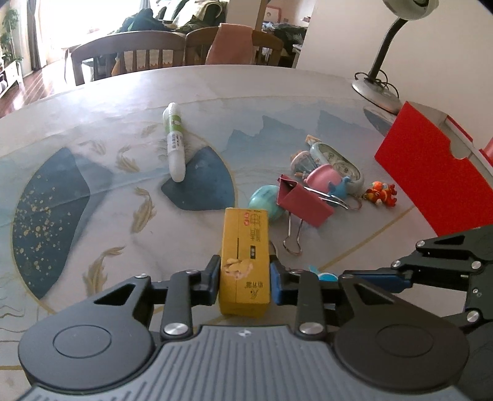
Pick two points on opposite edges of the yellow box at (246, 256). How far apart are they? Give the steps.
Actual span ~ 7.2 cm
Endpoints: (243, 316), (249, 208)
Apparent span = sqrt((249 - 243)**2 + (316 - 208)**2) = 108 px
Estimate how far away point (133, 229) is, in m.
0.176
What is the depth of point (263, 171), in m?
0.245
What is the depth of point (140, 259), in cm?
16.1
